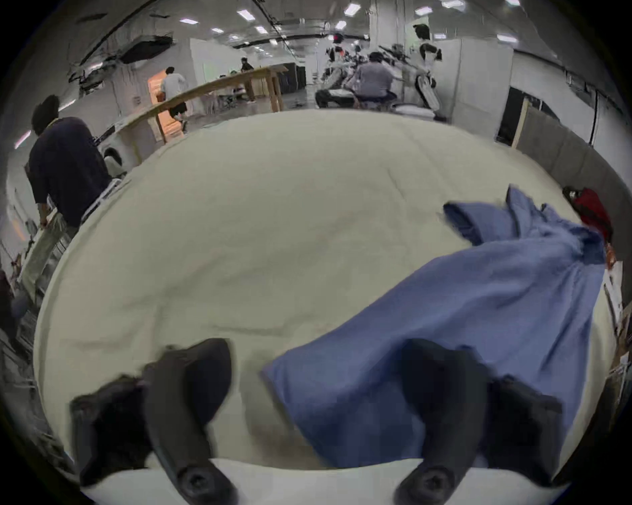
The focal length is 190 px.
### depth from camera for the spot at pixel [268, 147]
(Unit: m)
Close to 0.341 meters.

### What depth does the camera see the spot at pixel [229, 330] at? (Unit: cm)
Somewhere near 11.7 centimeters.

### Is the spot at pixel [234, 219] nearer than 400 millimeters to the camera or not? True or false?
true

